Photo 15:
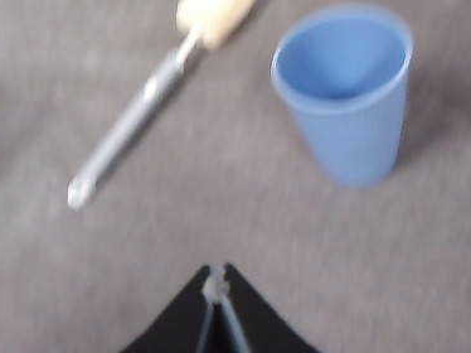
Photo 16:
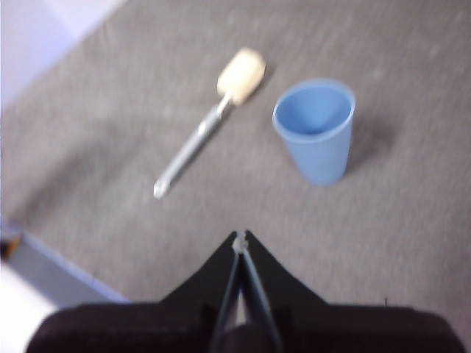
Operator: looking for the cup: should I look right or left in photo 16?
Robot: right
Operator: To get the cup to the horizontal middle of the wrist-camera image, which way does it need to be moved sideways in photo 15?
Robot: left
